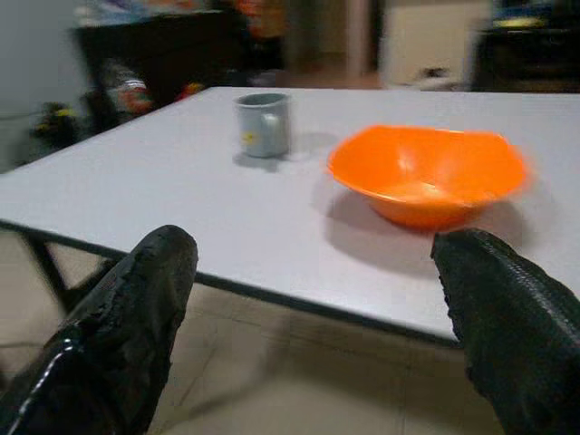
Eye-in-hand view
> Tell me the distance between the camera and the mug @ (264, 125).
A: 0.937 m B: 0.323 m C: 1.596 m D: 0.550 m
D
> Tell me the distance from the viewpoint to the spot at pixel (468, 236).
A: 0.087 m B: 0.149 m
A
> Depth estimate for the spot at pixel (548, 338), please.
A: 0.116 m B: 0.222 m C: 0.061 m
C
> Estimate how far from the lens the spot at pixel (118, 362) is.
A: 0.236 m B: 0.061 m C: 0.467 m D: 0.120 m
B
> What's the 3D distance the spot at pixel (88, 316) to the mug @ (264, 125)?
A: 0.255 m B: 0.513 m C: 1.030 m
B
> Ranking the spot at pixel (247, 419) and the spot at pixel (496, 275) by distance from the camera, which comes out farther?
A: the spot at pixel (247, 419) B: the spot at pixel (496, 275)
A
